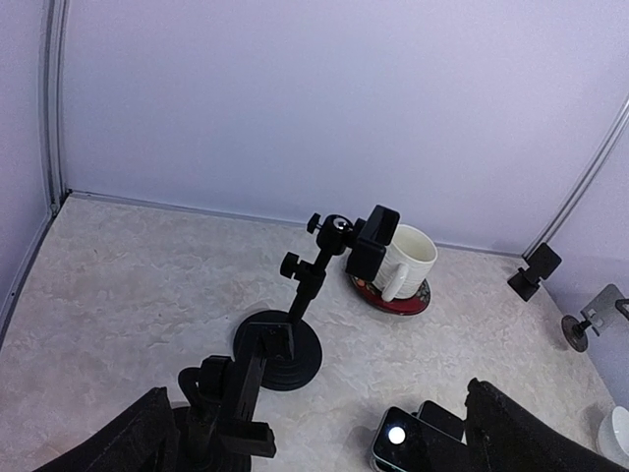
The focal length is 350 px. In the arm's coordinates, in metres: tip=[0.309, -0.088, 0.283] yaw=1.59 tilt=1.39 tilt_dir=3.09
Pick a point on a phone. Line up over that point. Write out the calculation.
Phone: pixel (407, 444)
Where the gripper would land: (269, 463)
Error right in the image ≈ 0.184 m
Error up in the image ≈ 0.074 m
Image right, in the arm's axes = (cos(yaw), sin(yaw)) = (cos(1.59), sin(1.59)) = (-0.019, 1.000)
Image up, in the arm's axes = (-sin(yaw), cos(yaw)) = (-1.000, -0.019)
Move = error right × image right + error up × image up = 0.184 × (-0.019, 1.000) + 0.074 × (-1.000, -0.019) = (-0.077, 0.183) m
Target = tip + move = (0.309, -0.088) + (-0.077, 0.183) = (0.232, 0.095) m
Length of the move = √((-0.077)² + 0.183²) = 0.199 m
Lined up to begin with (within 0.02 m)? 0.199 ≥ 0.02, so no
